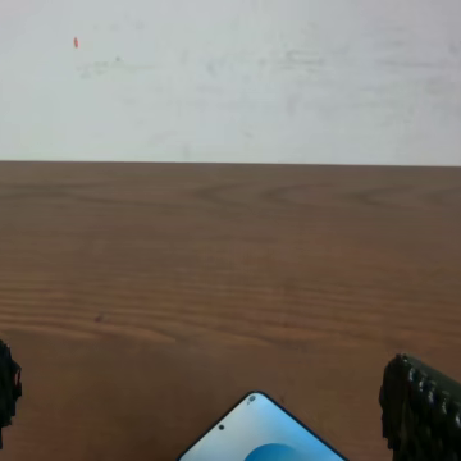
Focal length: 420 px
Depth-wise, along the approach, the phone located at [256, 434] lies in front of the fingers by 9.7 centimeters.
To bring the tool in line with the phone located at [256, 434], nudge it right.
